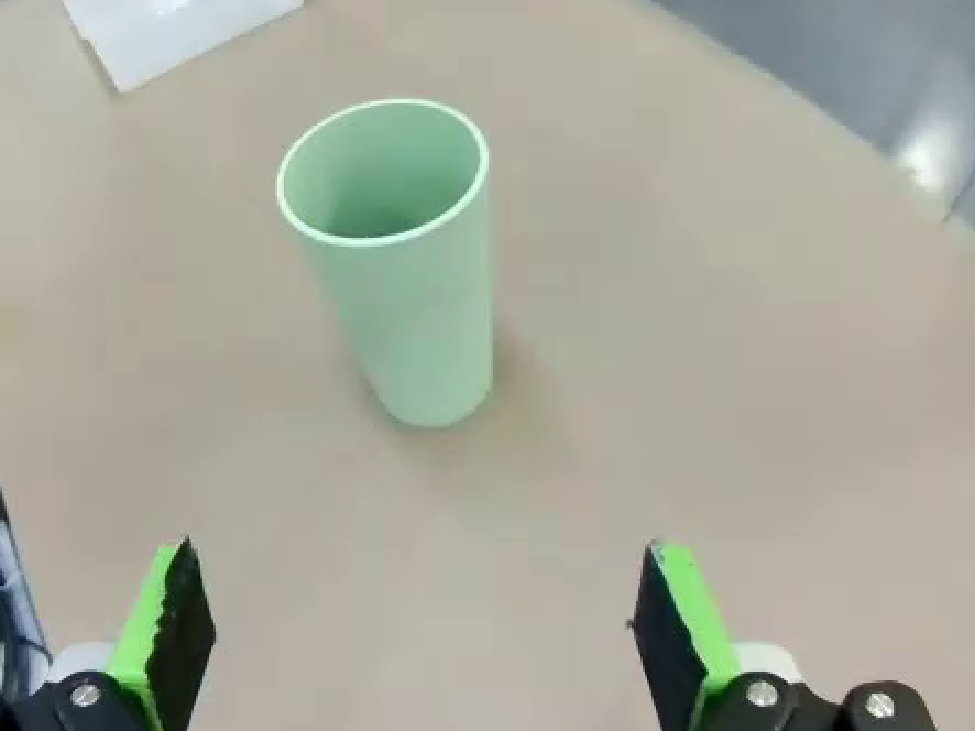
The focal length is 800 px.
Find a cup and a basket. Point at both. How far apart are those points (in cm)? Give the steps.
Cup: at (390, 260), depth ~ 30.5 cm
Basket: at (205, 14), depth ~ 64.6 cm
Gap across the image ~ 30.6 cm
Depth gap = 64.6 - 30.5 = 34.1 cm
Distance = sqrt(gap across the image**2 + depth gap**2) = sqrt(30.6**2 + 34.1**2) = 45.8 cm
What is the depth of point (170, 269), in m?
0.525
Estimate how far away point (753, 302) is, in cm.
44.2
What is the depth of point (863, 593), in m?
0.333
